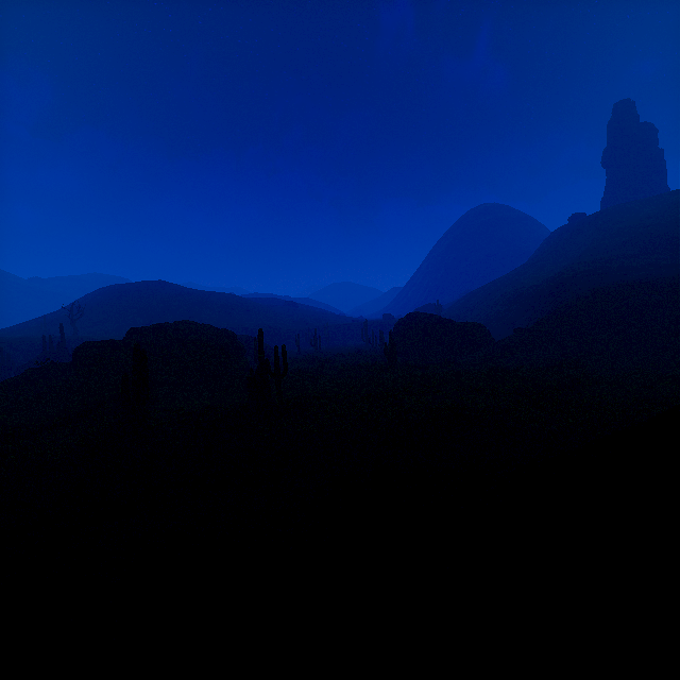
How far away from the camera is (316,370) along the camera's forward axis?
98.9 feet

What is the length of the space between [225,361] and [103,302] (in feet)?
231

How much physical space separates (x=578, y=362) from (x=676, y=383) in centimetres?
693

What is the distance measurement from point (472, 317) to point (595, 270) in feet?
75.3

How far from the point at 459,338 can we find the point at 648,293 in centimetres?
1744

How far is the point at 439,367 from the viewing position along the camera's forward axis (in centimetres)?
2694

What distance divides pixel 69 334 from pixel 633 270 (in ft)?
296

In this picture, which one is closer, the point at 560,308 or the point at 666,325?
the point at 666,325

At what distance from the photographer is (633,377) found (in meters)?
18.6

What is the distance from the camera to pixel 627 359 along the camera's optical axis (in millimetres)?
23531

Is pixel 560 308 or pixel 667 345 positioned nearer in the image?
pixel 667 345

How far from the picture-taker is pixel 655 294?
104 feet

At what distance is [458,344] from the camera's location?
34.9 metres

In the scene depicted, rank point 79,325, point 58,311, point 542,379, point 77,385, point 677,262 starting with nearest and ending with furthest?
point 542,379
point 77,385
point 677,262
point 79,325
point 58,311

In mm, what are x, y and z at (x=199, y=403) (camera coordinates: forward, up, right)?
(18625, -3463, -7712)

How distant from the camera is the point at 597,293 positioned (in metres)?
34.8

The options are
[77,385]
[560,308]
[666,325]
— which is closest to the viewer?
[77,385]

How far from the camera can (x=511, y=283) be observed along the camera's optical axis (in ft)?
220

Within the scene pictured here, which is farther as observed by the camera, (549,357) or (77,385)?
(549,357)

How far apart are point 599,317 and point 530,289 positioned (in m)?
24.6

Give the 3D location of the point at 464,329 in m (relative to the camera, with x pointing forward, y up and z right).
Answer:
(35.19, 1.04, 12.92)

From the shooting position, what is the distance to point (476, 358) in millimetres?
31422

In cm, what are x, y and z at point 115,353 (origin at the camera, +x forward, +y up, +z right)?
(2317, -91, -1532)
